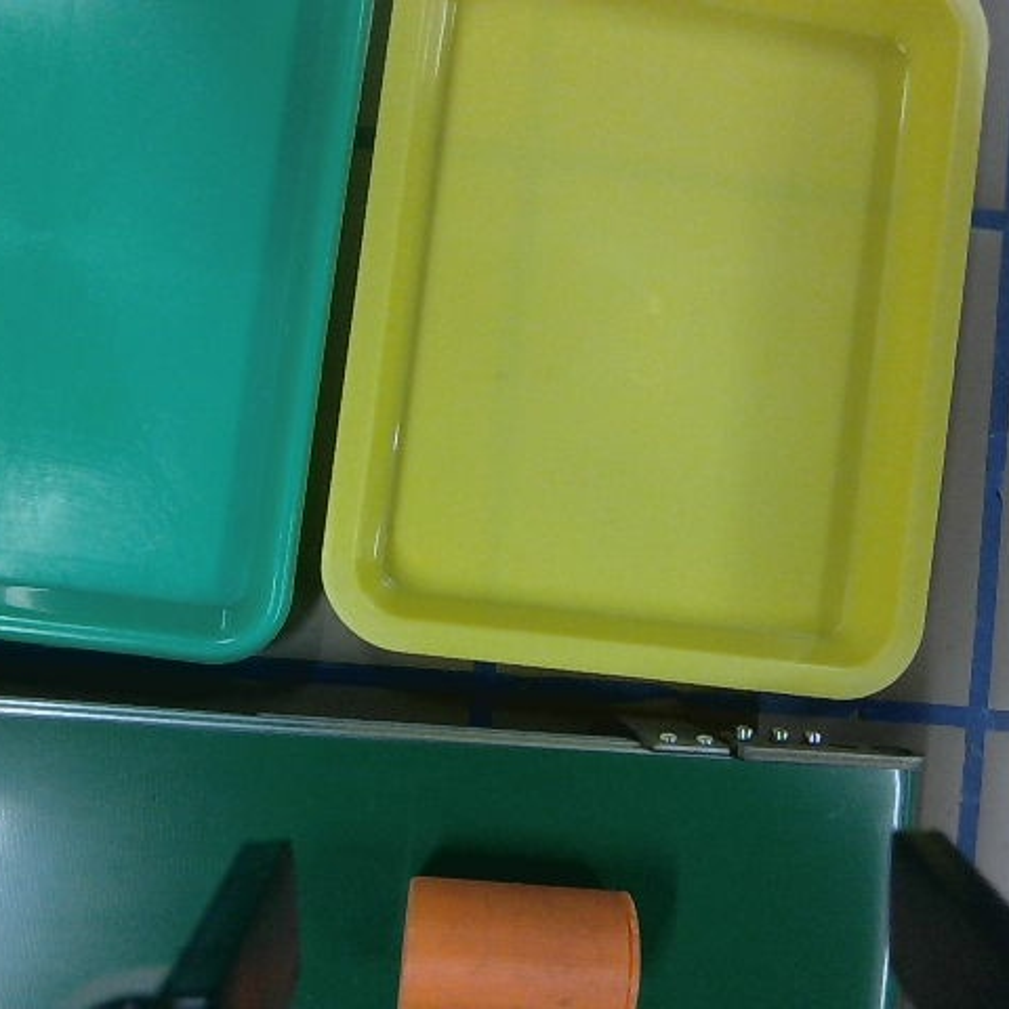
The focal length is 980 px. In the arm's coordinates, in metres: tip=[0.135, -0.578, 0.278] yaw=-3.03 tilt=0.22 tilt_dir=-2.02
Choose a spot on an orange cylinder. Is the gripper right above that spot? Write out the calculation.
Orange cylinder: at (488, 944)
Going straight down, the gripper lands at: (469, 682)
Gap right in the picture ≈ 0.000 m
Gap up in the picture ≈ -0.084 m
Picture right, in the arm's axes = (cos(yaw), sin(yaw)) = (cos(-3.03), sin(-3.03)) = (-0.994, -0.111)
Picture up, in the arm's axes = (-sin(yaw), cos(yaw)) = (0.111, -0.994)
Move = gap right × picture right + gap up × picture up = 0.000 × (-0.994, -0.111) + (-0.084) × (0.111, -0.994) = (-0.009, 0.083) m
Target = tip + move = (0.135, -0.578) + (-0.009, 0.083) = (0.126, -0.495) m
Distance to move = √((-0.009)² + 0.083²) = 0.083 m
Lined up (within 0.02 m)? 0.083 ≥ 0.02, so no
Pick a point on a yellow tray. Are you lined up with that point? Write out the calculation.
Yellow tray: at (656, 335)
Going straight down, the gripper lands at: (469, 682)
Gap right in the picture ≈ 0.087 m
Gap up in the picture ≈ 0.155 m
Picture right, in the arm's axes = (cos(yaw), sin(yaw)) = (cos(-3.03), sin(-3.03)) = (-0.994, -0.111)
Picture up, in the arm's axes = (-sin(yaw), cos(yaw)) = (0.111, -0.994)
Move = gap right × picture right + gap up × picture up = 0.087 × (-0.994, -0.111) + 0.155 × (0.111, -0.994) = (-0.069, -0.164) m
Target = tip + move = (0.135, -0.578) + (-0.069, -0.164) = (0.066, -0.742) m
Distance to move = √((-0.069)² + (-0.164)²) = 0.178 m
Lined up (within 0.02 m)? 0.178 ≥ 0.02, so no
